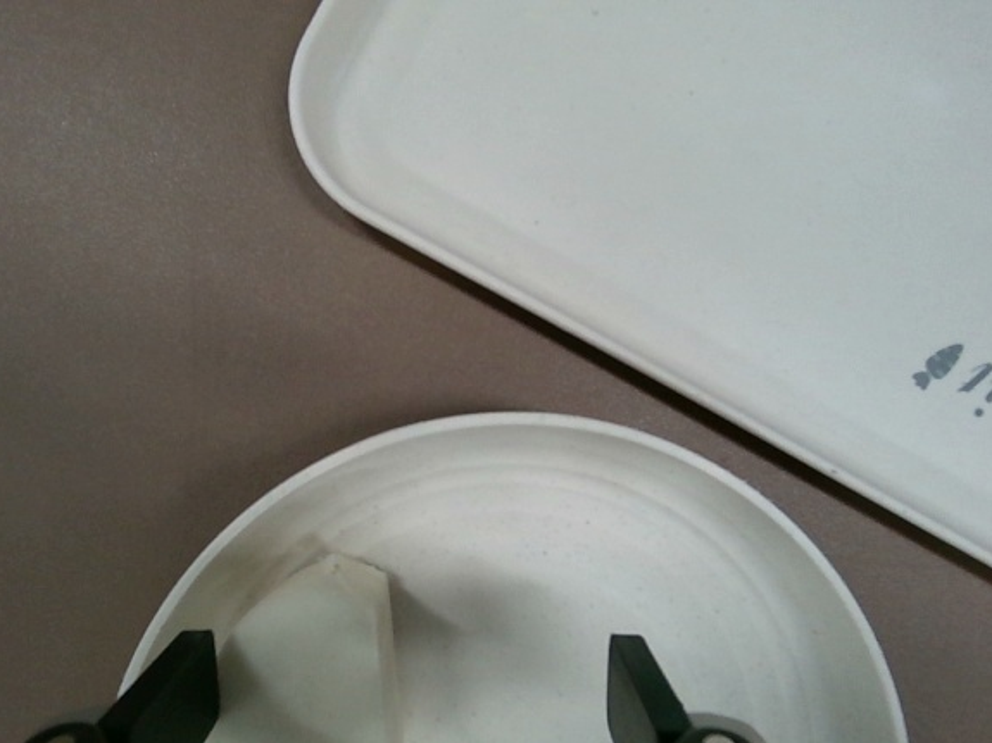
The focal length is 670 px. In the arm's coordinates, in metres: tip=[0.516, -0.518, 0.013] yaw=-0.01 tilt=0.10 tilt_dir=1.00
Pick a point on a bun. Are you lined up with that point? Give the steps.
Bun: at (311, 690)
Spot straight below the gripper: (412, 656)
Offset right in the image ≈ -0.022 m
Offset up in the image ≈ 0.003 m
Image right, in the arm's axes = (cos(yaw), sin(yaw)) = (cos(-0.01), sin(-0.01)) = (1.000, -0.010)
Image up, in the arm's axes = (-sin(yaw), cos(yaw)) = (0.010, 1.000)
Move = offset right * image right + offset up * image up = -0.022 * (1.000, -0.010) + 0.003 * (0.010, 1.000) = (-0.022, 0.003) m
New position = tip + move = (0.516, -0.518) + (-0.022, 0.003) = (0.494, -0.515) m
Distance to move = sqrt((-0.022)^2 + 0.003^2) = 0.022 m
Lined up (within 0.02 m)? 0.022 >= 0.02, so no
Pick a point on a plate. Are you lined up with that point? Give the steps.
Plate: at (587, 518)
Spot straight below the gripper: (412, 656)
Offset right in the image ≈ 0.047 m
Offset up in the image ≈ 0.036 m
Image right, in the arm's axes = (cos(yaw), sin(yaw)) = (cos(-0.01), sin(-0.01)) = (1.000, -0.010)
Image up, in the arm's axes = (-sin(yaw), cos(yaw)) = (0.010, 1.000)
Move = offset right * image right + offset up * image up = 0.047 * (1.000, -0.010) + 0.036 * (0.010, 1.000) = (0.047, 0.036) m
New position = tip + move = (0.516, -0.518) + (0.047, 0.036) = (0.563, -0.482) m
Distance to move = sqrt(0.047^2 + 0.036^2) = 0.059 m
Lined up (within 0.02 m)? 0.059 >= 0.02, so no
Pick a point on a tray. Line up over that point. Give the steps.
Tray: at (673, 207)
Spot straight below the gripper: (412, 656)
Offset right in the image ≈ 0.071 m
Offset up in the image ≈ 0.118 m
Image right, in the arm's axes = (cos(yaw), sin(yaw)) = (cos(-0.01), sin(-0.01)) = (1.000, -0.010)
Image up, in the arm's axes = (-sin(yaw), cos(yaw)) = (0.010, 1.000)
Move = offset right * image right + offset up * image up = 0.071 * (1.000, -0.010) + 0.118 * (0.010, 1.000) = (0.072, 0.117) m
New position = tip + move = (0.516, -0.518) + (0.072, 0.117) = (0.588, -0.401) m
Distance to move = sqrt(0.072^2 + 0.117^2) = 0.137 m
Lined up before the move (within 0.02 m)? 0.137 >= 0.02, so no
